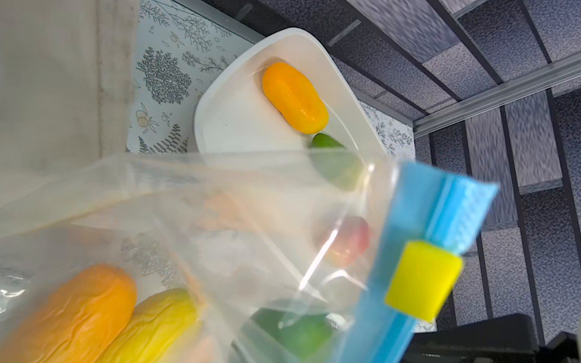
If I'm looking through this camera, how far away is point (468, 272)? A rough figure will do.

725 millimetres

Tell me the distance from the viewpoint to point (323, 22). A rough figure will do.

542 millimetres

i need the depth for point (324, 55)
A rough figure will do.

486 millimetres

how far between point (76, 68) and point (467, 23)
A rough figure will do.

598 millimetres

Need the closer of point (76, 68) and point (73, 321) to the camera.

Point (76, 68)

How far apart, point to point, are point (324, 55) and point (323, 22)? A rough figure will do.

88 millimetres

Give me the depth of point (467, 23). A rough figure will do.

553 millimetres

